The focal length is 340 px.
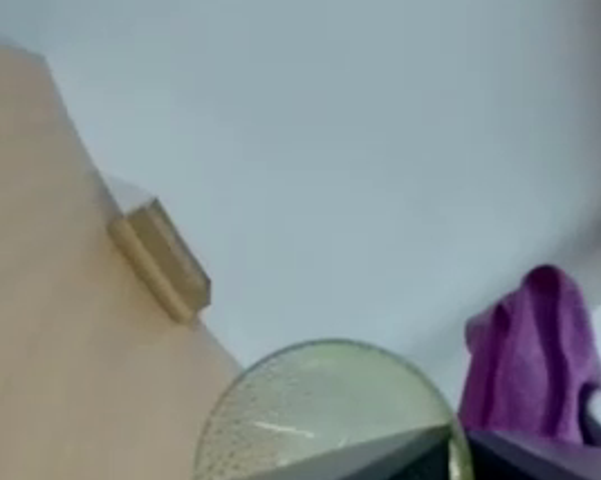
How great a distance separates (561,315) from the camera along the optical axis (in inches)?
4.16

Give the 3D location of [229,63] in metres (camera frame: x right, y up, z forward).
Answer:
(-0.157, 0.346, 0.677)

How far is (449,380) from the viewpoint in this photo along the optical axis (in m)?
0.99

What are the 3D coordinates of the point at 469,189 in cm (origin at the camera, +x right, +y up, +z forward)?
(46.9, 15.3, 87.1)

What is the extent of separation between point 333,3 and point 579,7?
31.92 inches

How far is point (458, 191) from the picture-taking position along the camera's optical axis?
2.846 ft

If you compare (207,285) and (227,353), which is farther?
(227,353)

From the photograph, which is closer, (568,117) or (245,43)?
(245,43)

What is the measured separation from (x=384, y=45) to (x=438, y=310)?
2.557 ft

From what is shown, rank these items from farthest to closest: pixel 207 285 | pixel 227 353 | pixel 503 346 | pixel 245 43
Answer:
pixel 227 353, pixel 207 285, pixel 245 43, pixel 503 346

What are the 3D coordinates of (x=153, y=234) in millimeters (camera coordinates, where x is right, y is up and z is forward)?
(-270, 12, 651)

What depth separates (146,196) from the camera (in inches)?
28.39

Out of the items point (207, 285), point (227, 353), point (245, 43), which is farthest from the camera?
point (227, 353)

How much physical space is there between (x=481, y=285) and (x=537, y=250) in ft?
0.91

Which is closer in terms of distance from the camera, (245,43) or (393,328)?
(245,43)

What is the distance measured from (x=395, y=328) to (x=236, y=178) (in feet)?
2.04

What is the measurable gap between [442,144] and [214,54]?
571mm

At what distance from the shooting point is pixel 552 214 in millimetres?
963

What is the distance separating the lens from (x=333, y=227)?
0.84 m

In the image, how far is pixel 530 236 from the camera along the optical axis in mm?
975

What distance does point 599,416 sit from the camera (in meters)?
0.08

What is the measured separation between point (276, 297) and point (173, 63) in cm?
55.8

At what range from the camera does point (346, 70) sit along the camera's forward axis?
0.72 meters
